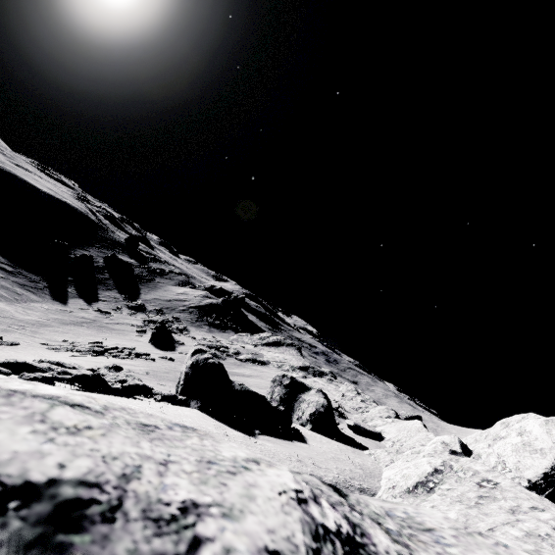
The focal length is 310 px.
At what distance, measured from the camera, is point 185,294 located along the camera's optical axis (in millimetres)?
54268

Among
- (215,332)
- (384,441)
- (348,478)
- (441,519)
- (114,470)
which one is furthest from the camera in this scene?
(215,332)

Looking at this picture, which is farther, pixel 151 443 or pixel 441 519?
pixel 441 519

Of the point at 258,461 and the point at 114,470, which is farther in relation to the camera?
the point at 258,461

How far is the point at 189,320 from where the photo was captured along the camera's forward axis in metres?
45.1

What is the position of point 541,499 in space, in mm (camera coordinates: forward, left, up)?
(3179, -2666, -2247)

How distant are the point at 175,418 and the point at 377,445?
10592mm

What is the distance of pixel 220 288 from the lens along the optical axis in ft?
201

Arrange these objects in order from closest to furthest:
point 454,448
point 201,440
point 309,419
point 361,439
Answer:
1. point 201,440
2. point 454,448
3. point 309,419
4. point 361,439

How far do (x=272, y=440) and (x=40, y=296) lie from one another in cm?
4182

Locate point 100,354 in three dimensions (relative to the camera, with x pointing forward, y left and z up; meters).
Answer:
(23.64, 13.18, -5.78)

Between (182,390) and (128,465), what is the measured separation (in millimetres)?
9437

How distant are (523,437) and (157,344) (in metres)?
31.2

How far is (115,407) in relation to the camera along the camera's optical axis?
628 mm

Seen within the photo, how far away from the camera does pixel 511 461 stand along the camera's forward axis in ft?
12.8

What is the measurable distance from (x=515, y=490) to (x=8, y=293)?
147 feet

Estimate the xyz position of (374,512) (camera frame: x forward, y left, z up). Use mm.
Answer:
(673, -205, -499)

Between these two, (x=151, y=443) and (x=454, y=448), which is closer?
(x=151, y=443)

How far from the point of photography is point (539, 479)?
3571 millimetres

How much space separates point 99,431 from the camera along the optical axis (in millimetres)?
457

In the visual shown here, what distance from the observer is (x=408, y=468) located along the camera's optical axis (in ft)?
14.5

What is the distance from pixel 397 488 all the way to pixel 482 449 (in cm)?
137

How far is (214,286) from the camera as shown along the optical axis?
6174 cm
